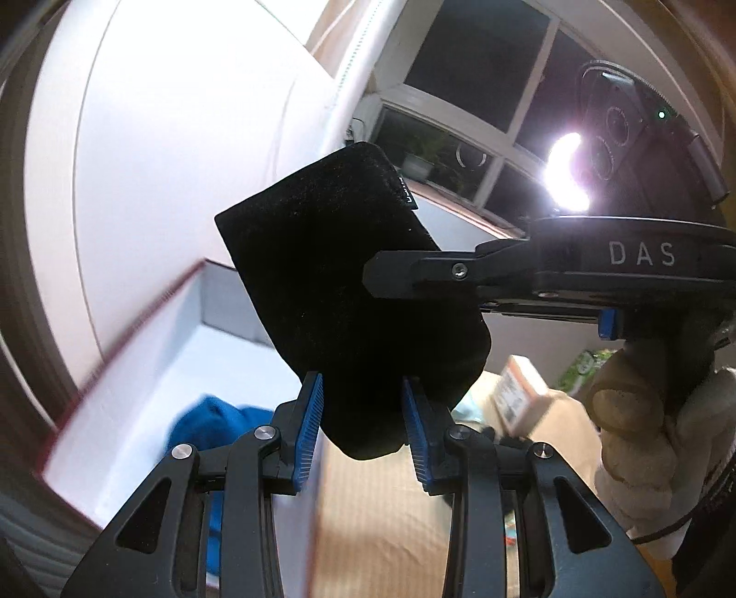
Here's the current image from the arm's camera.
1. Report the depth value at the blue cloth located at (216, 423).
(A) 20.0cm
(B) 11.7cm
A
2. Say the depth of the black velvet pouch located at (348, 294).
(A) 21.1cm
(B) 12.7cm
B
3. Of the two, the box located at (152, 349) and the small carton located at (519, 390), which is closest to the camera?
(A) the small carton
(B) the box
B
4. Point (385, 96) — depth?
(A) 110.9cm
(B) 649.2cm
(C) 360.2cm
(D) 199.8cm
A
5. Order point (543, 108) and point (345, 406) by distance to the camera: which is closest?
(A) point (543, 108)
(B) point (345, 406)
B
